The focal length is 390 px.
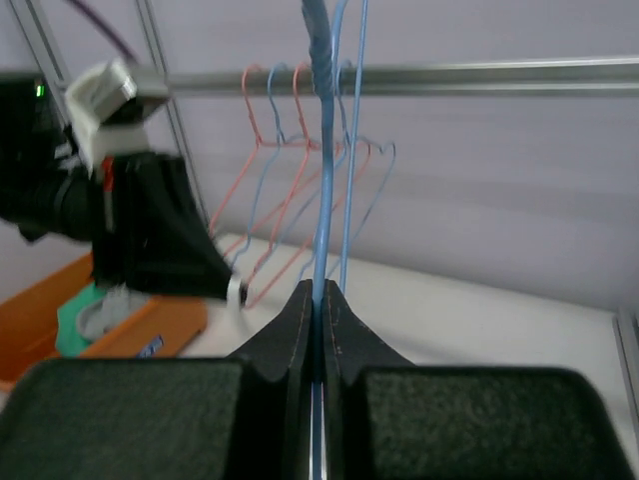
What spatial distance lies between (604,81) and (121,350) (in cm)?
71.6

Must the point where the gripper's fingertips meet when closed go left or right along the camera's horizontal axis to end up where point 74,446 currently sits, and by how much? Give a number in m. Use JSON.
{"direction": "left", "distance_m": 0.018}

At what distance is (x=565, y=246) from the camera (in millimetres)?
777

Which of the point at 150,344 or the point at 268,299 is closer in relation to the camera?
the point at 150,344

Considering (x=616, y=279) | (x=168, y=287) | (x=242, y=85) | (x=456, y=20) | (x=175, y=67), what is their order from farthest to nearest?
(x=175, y=67)
(x=616, y=279)
(x=456, y=20)
(x=242, y=85)
(x=168, y=287)

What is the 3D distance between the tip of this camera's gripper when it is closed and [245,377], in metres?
0.111

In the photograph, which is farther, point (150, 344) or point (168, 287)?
point (150, 344)

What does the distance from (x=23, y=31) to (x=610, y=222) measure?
111.7 centimetres

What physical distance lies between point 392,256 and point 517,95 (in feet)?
2.075

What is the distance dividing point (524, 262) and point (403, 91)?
1.886 ft

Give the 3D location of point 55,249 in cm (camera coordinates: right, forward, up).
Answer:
(-59.6, 86.7, -1.0)

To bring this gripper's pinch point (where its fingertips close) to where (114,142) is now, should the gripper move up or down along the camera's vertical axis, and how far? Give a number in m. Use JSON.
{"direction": "up", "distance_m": 0.086}

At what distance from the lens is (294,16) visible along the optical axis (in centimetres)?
78.1

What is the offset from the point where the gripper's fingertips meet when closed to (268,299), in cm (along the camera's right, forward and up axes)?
(-12.1, 76.2, -10.9)

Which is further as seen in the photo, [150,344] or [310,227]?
[310,227]

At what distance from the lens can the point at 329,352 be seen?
0.082 meters

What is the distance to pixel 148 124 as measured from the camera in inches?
41.11

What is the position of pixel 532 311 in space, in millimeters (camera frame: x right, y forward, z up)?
(438, 799, -137)

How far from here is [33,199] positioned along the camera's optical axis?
0.283 m

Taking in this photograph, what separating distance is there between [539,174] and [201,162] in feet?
2.854

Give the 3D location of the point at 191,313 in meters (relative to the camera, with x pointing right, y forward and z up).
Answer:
(-0.257, 0.771, -0.136)

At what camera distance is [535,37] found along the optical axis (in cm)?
62.0

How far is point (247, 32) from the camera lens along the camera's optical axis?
0.847 metres

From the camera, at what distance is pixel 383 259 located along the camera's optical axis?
1003mm

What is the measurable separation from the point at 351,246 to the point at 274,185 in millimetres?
265

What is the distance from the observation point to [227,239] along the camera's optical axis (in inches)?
46.13

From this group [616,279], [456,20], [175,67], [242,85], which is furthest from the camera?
[175,67]
